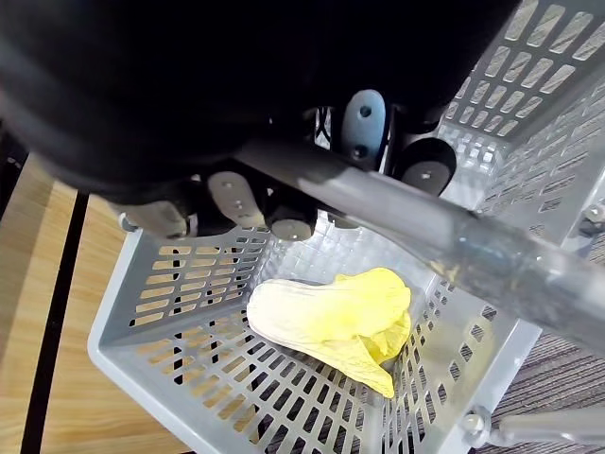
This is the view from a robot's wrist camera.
The spot at x=473, y=262 or the spot at x=251, y=396: which one is nearer the camera?
the spot at x=473, y=262
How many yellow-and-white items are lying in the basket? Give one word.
One
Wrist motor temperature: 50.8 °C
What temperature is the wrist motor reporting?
50.8 °C
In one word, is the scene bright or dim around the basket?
Bright
Pick the nearer of the spot at x=534, y=433 and the spot at x=440, y=171.
The spot at x=440, y=171 is closer to the camera.
Relative to the spot at x=514, y=38, how far back does the spot at x=482, y=76 sit in cm? No need to be exact.
The spot at x=482, y=76 is 4 centimeters farther back.
Depth of the basket handle located at x=492, y=269 from the viewer in cm? No need to be exact.
That's 6 centimeters.
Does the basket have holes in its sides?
Yes, lots of them
